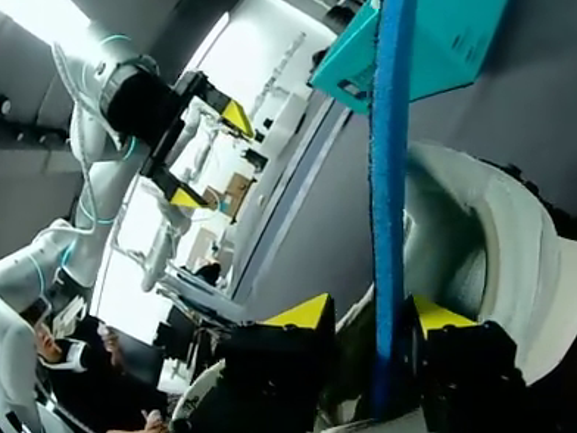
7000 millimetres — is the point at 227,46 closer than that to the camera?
Yep
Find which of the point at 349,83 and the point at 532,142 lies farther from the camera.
The point at 349,83
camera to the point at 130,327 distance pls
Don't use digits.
Four thousand eight hundred sixty-two millimetres
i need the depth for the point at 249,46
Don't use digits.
Four thousand two hundred eighty-two millimetres
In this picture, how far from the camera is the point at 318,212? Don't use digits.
Six hundred eighteen millimetres
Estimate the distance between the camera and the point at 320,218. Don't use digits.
Five hundred ninety-five millimetres
